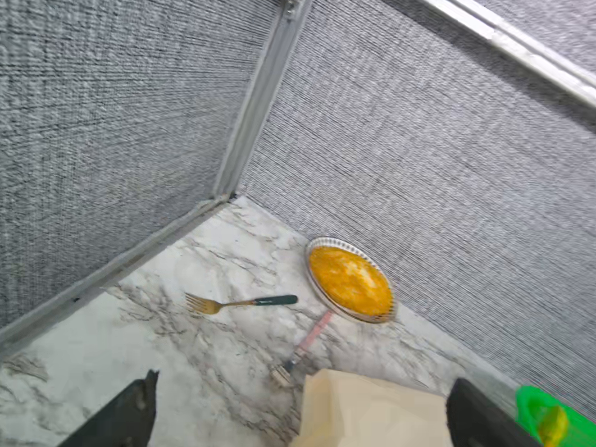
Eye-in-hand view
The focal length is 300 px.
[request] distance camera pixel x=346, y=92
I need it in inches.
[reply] 22.9 in
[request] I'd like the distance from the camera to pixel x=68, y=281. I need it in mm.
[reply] 374 mm
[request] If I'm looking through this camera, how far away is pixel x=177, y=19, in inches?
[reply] 13.5 in
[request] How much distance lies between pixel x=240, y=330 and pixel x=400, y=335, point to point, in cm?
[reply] 31.8 cm
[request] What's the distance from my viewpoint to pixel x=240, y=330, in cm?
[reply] 41.7 cm
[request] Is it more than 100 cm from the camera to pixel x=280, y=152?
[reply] no
